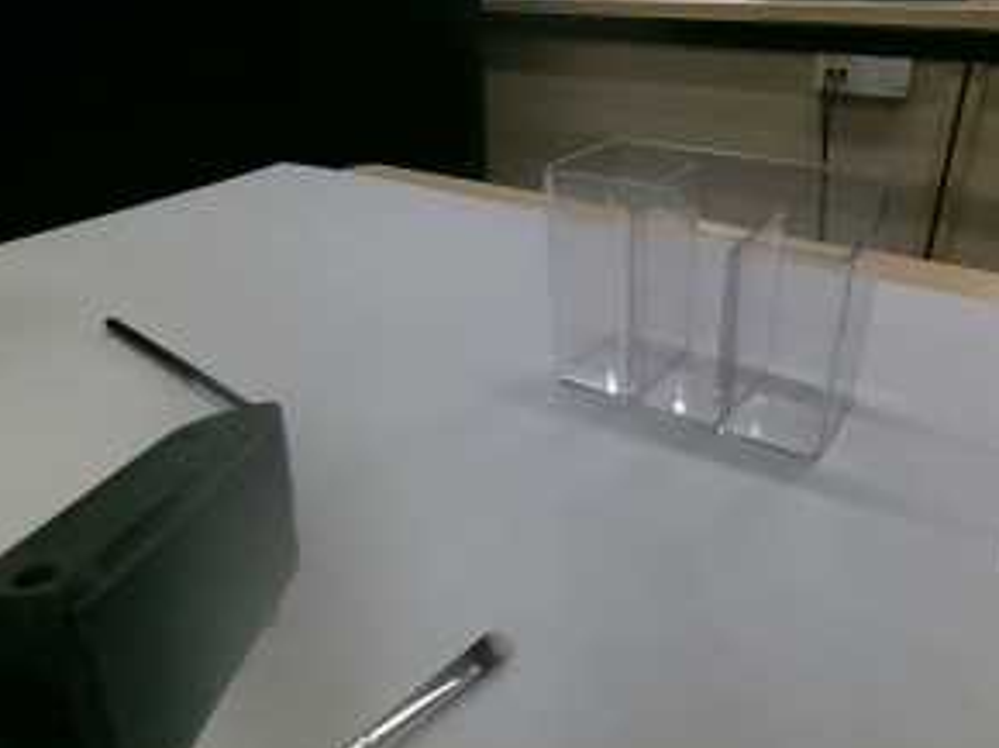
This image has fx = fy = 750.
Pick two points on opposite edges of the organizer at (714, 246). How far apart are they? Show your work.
Real span ≈ 11.4 cm
Opposite edges: (686, 419), (721, 153)
Apparent span = sqrt((721 - 686)^2 + (419 - 153)^2) = 268 px
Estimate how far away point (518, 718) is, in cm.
20.0
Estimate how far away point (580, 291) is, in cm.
32.0
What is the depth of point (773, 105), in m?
1.499
